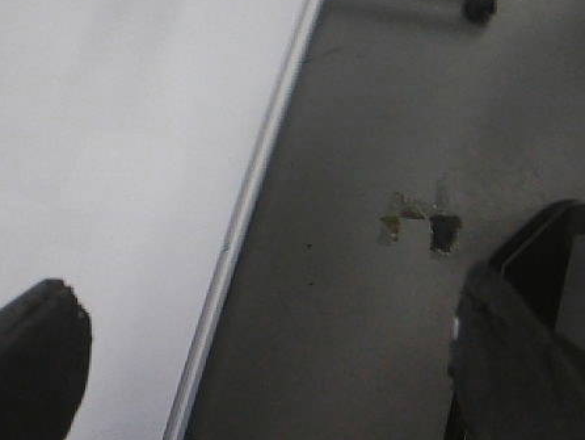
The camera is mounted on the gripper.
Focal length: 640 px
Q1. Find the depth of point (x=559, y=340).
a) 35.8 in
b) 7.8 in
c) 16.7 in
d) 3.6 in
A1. d

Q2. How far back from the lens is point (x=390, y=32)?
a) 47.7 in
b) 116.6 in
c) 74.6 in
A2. a

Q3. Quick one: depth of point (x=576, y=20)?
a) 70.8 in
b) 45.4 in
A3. b

